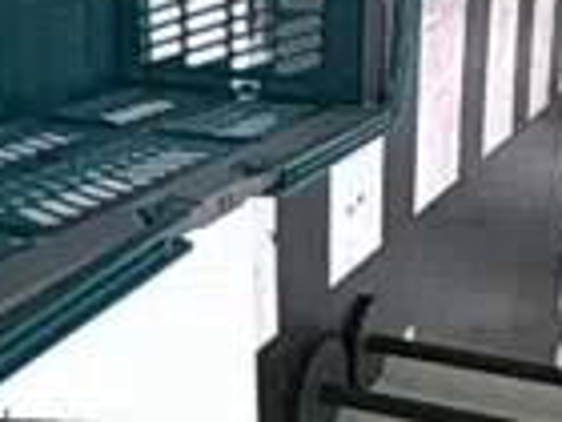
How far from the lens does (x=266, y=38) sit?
45.3cm

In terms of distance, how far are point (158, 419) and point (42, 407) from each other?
0.109 m

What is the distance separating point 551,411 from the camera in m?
3.000

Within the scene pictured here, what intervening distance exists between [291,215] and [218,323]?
1770mm

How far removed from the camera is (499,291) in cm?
482.2

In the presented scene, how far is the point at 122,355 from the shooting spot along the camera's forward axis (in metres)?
0.532

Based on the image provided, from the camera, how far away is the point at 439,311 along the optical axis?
3794 mm

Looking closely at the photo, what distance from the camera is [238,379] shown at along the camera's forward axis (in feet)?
2.160

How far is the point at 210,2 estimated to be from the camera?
461mm

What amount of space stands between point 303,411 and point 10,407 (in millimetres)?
2175

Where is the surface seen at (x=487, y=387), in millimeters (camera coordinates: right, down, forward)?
(763, 649, 3149)

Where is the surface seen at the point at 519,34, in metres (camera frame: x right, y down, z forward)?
(1.249, -0.923, 4.378)

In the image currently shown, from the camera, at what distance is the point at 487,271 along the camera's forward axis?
4493 mm

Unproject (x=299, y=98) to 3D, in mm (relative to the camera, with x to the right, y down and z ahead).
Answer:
(11, -58, 448)

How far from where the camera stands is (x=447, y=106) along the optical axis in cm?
348.0
